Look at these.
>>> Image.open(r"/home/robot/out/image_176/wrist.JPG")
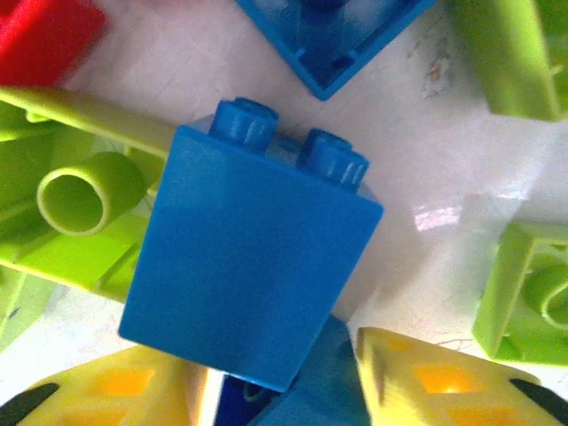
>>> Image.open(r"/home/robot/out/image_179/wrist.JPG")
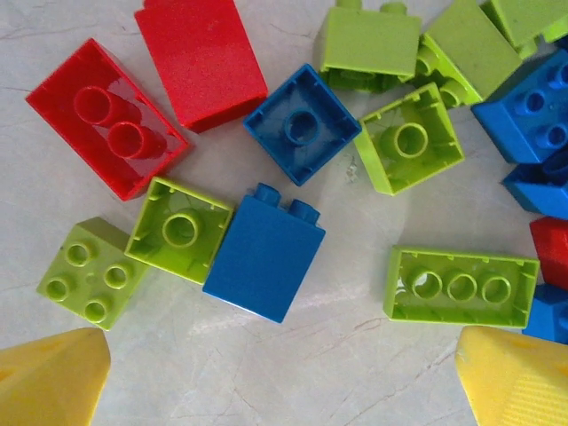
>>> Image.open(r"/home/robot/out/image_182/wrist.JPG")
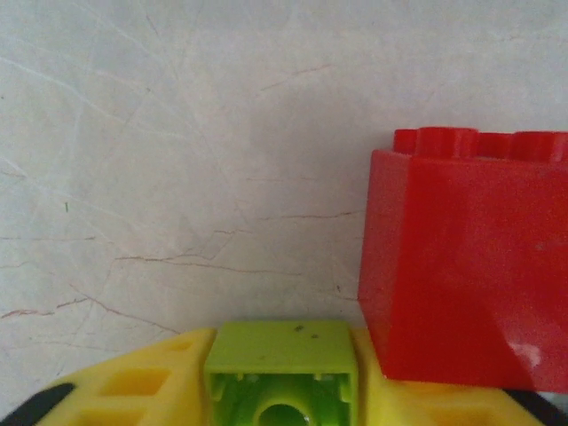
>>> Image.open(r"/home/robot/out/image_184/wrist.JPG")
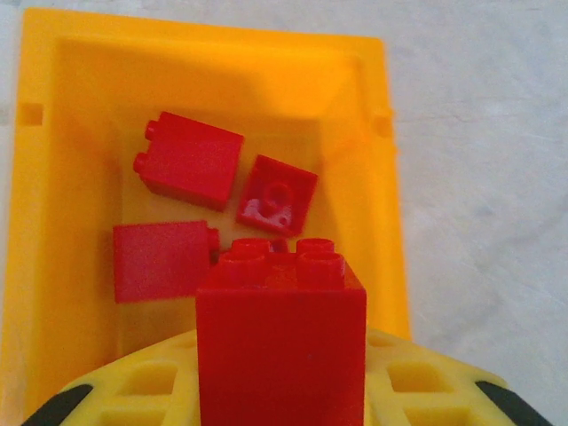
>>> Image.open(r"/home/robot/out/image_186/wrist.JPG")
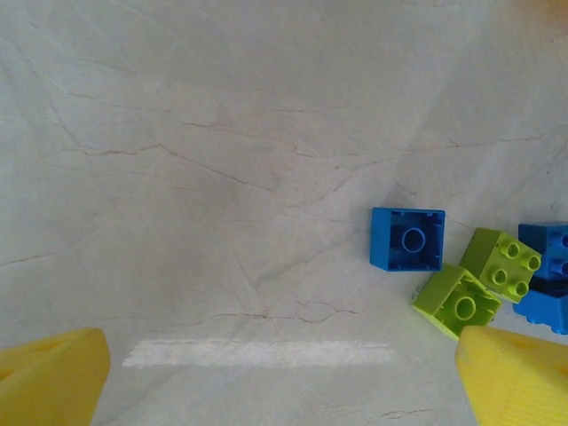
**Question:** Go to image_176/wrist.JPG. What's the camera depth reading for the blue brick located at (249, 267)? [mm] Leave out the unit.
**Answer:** 53

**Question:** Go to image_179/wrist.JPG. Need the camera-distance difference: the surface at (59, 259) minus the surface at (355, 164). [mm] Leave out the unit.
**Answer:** -21

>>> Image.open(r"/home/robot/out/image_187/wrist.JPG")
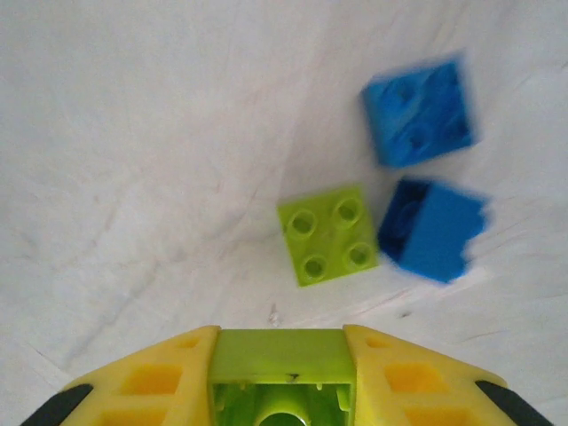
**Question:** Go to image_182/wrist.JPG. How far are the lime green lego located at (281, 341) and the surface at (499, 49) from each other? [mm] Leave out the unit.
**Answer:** 81

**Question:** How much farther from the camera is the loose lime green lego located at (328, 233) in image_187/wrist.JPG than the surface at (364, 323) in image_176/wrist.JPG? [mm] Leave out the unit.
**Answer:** 29

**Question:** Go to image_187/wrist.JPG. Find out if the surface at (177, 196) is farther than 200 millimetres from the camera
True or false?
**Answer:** false

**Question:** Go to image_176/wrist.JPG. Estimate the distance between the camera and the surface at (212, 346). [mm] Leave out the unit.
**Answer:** 59

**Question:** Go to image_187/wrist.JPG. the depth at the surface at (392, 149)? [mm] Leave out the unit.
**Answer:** 119

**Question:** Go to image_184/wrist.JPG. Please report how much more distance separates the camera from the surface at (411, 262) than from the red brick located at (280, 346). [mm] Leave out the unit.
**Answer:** 140

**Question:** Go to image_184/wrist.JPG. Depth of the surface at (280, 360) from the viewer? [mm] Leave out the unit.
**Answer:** 60

